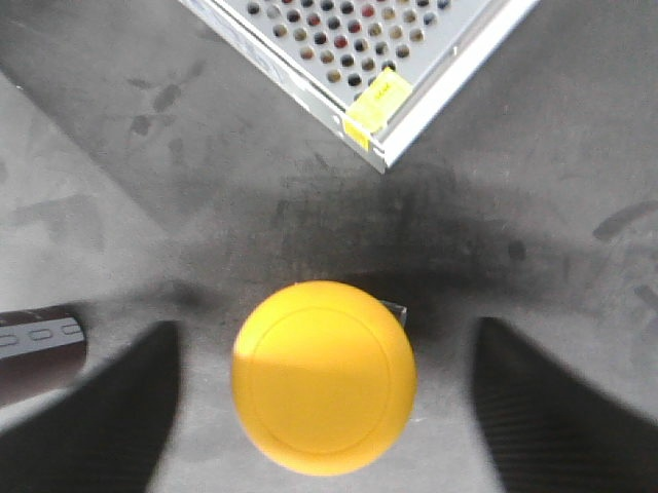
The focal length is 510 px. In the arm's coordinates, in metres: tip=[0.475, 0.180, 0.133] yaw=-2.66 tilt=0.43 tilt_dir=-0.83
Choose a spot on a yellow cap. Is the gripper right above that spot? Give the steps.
Yellow cap: at (325, 370)
Going straight down, the gripper lands at: (328, 356)
Error right in the picture: about 0.001 m
Error up in the picture: about 0.000 m
Picture right, in the arm's axes = (cos(yaw), sin(yaw)) = (cos(-2.66), sin(-2.66)) = (-0.886, -0.463)
Picture up, in the arm's axes = (-sin(yaw), cos(yaw)) = (0.463, -0.886)
Move = error right * picture right + error up * picture up = 0.001 * (-0.886, -0.463) + 0.000 * (0.463, -0.886) = (-0.001, 0.000) m
Goal = tip + move = (0.475, 0.180) + (-0.001, 0.000) = (0.474, 0.180) m
Distance to move = sqrt((-0.001)^2 + 0.000^2) = 0.001 m
Lined up (within 0.02 m)? 0.001 < 0.02, so yes
